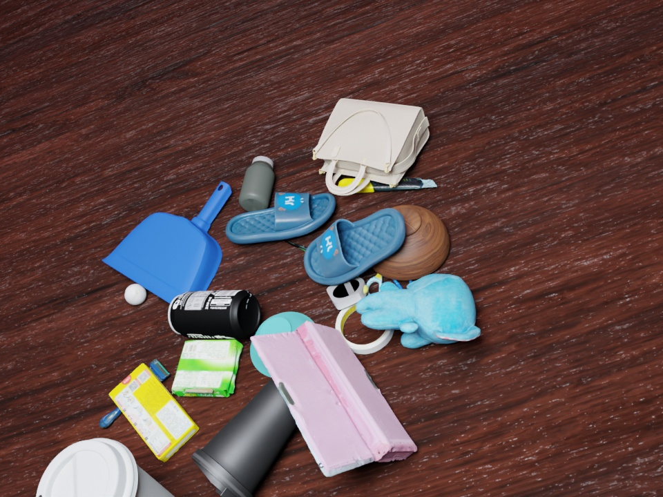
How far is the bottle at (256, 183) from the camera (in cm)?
124.3
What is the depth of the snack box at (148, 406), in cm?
103.0
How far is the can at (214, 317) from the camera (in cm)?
107.2
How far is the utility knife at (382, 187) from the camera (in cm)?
117.1
